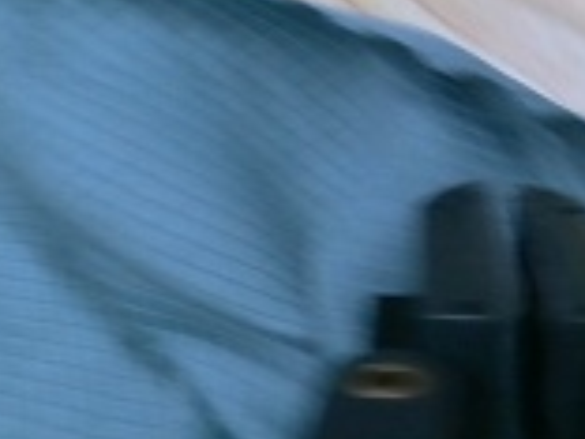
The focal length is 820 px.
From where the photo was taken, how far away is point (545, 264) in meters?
0.085

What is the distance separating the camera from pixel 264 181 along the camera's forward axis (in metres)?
0.125

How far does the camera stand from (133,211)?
0.130 meters

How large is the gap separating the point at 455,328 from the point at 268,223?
0.161ft

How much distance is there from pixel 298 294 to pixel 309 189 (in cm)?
1.7

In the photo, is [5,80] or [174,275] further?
[5,80]

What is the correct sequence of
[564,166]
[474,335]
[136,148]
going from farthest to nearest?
[136,148], [564,166], [474,335]

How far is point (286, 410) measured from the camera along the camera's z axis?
10.5 centimetres

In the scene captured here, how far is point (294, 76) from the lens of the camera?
0.133m

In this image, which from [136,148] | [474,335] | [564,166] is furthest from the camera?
[136,148]

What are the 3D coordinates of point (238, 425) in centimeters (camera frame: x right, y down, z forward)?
(-0.6, 2.6, 10.5)

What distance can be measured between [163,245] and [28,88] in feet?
0.155

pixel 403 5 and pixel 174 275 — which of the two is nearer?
pixel 174 275

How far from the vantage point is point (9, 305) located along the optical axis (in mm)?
136

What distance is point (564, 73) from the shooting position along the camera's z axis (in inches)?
5.26

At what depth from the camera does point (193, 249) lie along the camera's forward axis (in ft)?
0.401

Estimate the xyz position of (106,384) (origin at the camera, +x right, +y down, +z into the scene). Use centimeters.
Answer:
(-2.5, 2.3, 12.0)

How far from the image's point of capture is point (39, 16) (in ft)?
0.528

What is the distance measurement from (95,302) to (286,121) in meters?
0.040

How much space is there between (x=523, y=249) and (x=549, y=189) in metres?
0.016

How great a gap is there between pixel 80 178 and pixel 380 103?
0.162 feet

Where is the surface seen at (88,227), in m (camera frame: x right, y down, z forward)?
(-0.031, 0.001, 0.133)

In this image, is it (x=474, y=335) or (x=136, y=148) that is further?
(x=136, y=148)
